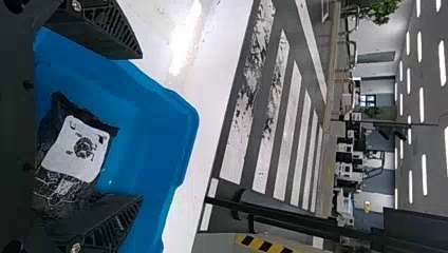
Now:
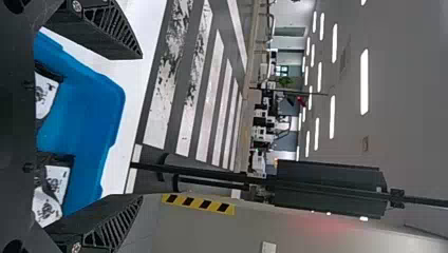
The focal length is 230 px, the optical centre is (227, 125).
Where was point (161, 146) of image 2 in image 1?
[237, 180]
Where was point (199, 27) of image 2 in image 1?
[276, 60]
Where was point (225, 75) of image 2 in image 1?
[304, 107]
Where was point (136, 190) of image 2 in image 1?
[211, 227]
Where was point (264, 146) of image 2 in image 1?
[351, 185]
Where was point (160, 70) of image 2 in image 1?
[237, 102]
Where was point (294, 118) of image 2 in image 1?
[388, 154]
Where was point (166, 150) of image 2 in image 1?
[242, 185]
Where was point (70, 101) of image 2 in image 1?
[137, 126]
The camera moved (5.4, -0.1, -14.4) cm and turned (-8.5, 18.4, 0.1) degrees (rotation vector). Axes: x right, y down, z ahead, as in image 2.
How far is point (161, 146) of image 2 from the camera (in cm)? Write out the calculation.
In image 1: (237, 180)
Lens distortion: small
Without the rotation = (237, 180) rotated by (8.5, -18.4, -0.1) degrees = (162, 146)
Disparity in x = 162 − 161 = 1 px, too small to triangulate
Depth ≈ 236.8 cm
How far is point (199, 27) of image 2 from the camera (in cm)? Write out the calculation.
In image 1: (276, 60)
Lens distortion: small
Without the rotation = (276, 60) rotated by (8.5, -18.4, -0.1) degrees = (202, 22)
Disparity in y = 22 − 27 = -5 px, too small to triangulate
Depth ≈ 310.9 cm
